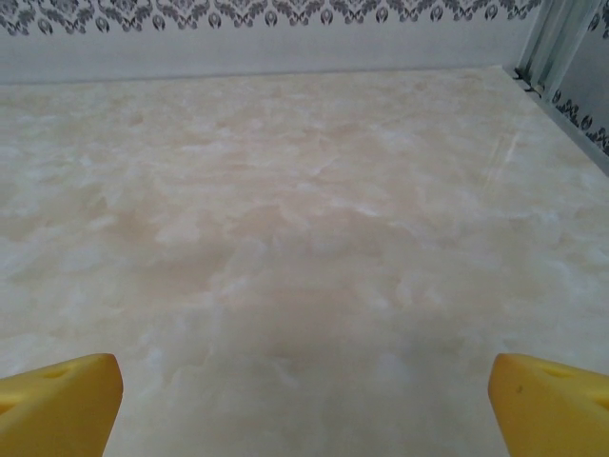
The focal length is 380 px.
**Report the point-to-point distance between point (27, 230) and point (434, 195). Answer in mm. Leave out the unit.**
274

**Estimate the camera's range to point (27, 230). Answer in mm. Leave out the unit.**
242

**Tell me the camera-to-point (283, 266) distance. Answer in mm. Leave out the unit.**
220

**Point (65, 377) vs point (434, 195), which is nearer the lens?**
point (65, 377)

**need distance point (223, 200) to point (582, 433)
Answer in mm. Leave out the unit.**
229

